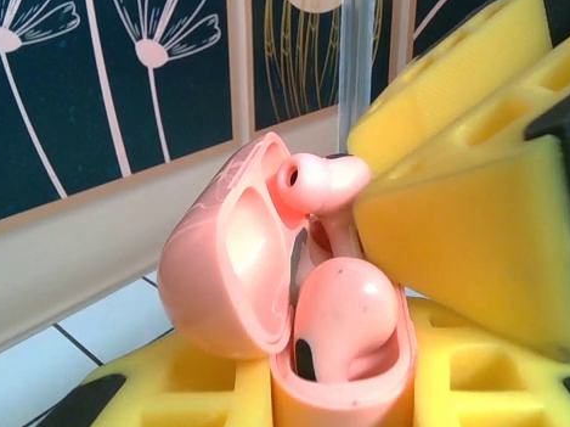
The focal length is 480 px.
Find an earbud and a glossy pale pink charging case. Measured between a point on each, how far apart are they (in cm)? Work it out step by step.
Earbud: at (345, 315), depth ≈ 6.7 cm
Glossy pale pink charging case: at (224, 269), depth ≈ 5.9 cm
Gap in the image plane ≈ 1.7 cm
Depth gap = 6.7 − 5.9 = 0.8 cm
Total distance = √(gap in the image plane² + depth gap²) = √(1.7² + 0.8²) = 1.9 cm
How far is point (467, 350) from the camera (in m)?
0.068
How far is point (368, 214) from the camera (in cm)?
8.2
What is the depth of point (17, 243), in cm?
46.6
